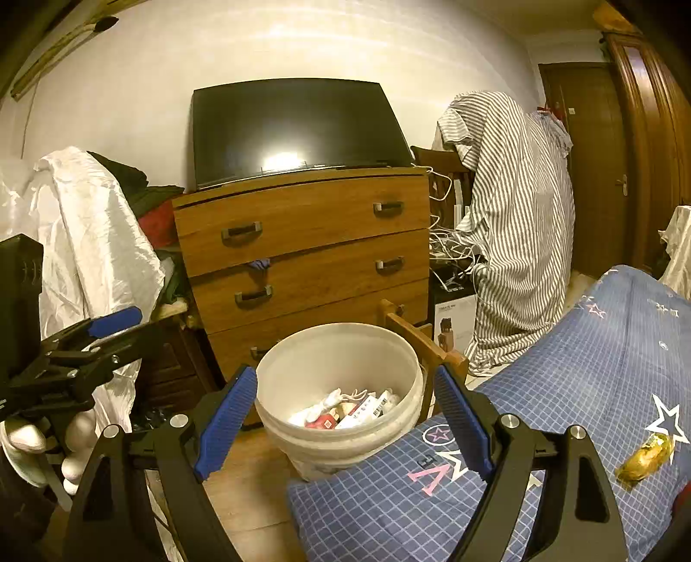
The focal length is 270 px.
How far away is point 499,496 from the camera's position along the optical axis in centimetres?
4.5

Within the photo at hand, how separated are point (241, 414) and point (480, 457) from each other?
0.092 metres

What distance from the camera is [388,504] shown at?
19.2 centimetres

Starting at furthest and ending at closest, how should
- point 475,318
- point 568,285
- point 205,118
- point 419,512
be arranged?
point 568,285, point 475,318, point 205,118, point 419,512

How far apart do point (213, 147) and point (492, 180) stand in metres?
1.175

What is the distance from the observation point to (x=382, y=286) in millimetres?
850

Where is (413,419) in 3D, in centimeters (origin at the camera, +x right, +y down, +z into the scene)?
(8.2, 14.8, 29.4)

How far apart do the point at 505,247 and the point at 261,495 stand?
132.1cm

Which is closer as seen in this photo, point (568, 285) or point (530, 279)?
point (530, 279)

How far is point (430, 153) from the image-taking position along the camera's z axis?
1.119 m

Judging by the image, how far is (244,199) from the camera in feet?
1.908

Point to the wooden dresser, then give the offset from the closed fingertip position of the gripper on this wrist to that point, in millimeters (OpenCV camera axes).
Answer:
(302, 241), offset (-116, -184, 557)

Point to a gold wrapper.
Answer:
[647,457]

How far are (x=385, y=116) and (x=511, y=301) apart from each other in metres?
0.979

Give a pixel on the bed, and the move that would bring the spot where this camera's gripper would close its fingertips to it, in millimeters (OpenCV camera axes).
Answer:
[561, 389], offset (326, 101, 157)

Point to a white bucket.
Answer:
(340, 427)

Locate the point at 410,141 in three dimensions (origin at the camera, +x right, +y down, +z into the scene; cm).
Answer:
(31.9, -77.4, 113.0)

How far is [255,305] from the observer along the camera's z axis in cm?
70.4

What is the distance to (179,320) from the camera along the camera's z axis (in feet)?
2.194

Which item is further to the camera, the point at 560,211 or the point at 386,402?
the point at 560,211

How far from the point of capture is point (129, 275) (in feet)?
1.790
